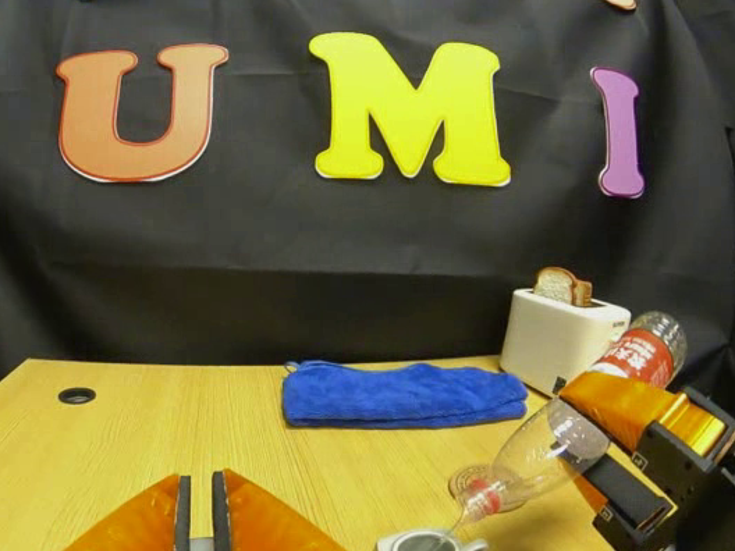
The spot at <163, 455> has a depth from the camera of 15 in.
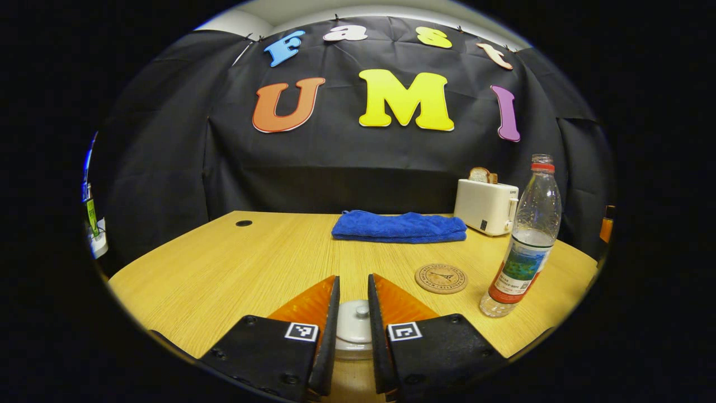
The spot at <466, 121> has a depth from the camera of 20 in.
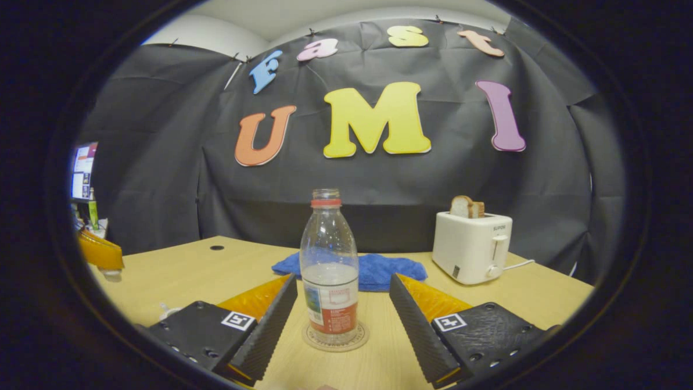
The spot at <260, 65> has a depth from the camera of 33 in.
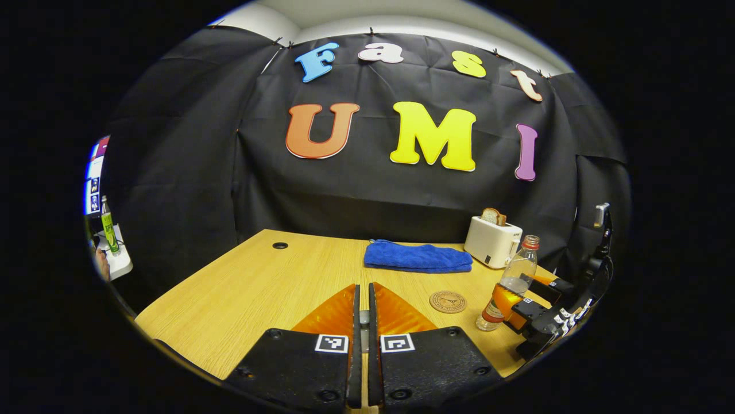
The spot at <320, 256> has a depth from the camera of 21 in.
